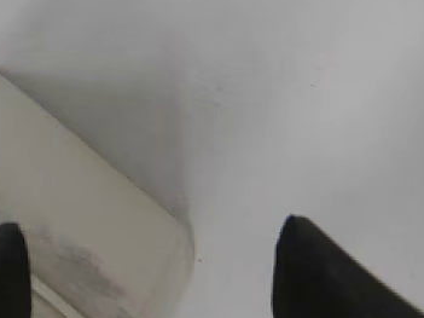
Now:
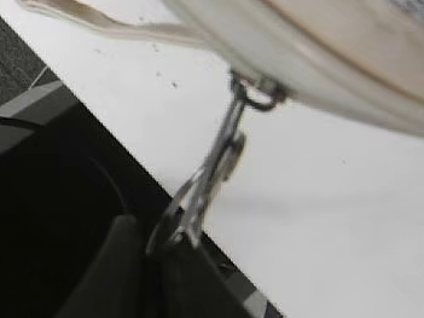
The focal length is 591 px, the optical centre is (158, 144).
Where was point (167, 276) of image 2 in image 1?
on the gripper
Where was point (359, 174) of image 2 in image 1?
out of view
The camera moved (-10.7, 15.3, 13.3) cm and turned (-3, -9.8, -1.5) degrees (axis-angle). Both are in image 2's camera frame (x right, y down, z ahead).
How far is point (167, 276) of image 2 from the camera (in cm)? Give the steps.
Same point in image 1: it moves with the camera, so can't triangulate
Depth ~ 9.4 cm
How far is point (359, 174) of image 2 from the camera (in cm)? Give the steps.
Same point in image 1: out of view, so can't triangulate
Depth ~ 22.1 cm
